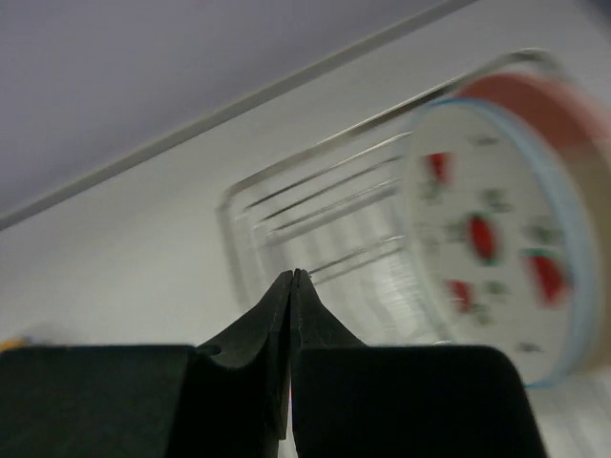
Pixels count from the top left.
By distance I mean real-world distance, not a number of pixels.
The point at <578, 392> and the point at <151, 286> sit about 0.465 metres from each other.
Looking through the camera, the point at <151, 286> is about 0.488 metres away.
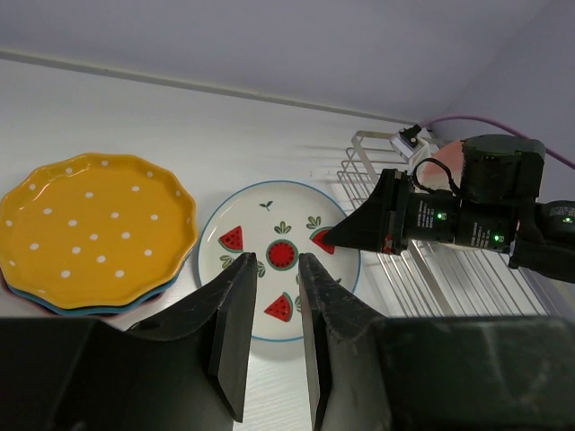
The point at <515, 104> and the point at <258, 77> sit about 0.600 metres from each other.
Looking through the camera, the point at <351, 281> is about 0.476 metres away.
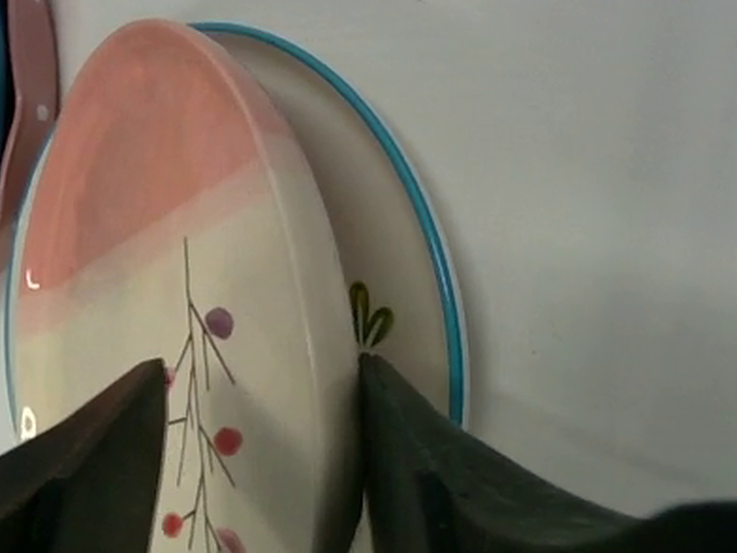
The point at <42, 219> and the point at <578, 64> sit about 0.180 metres from each other.
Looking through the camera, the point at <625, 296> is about 0.169 metres away.
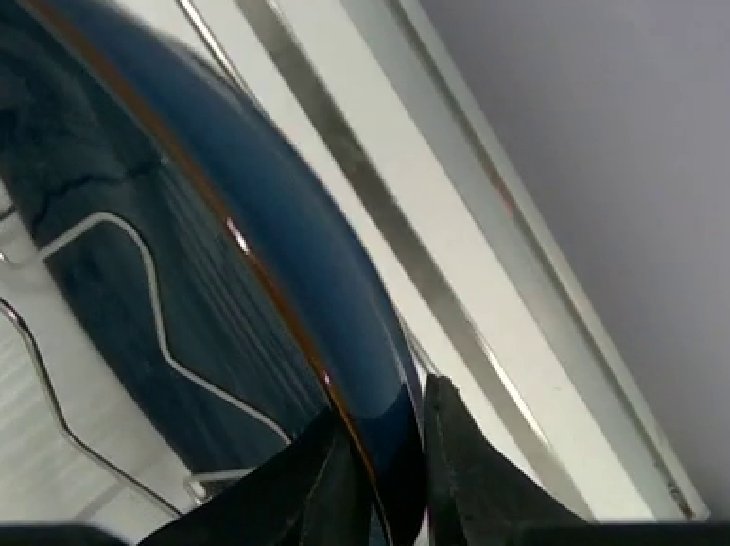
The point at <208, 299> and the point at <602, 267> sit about 0.276 metres from each other.
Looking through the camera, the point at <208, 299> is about 0.161 metres away.
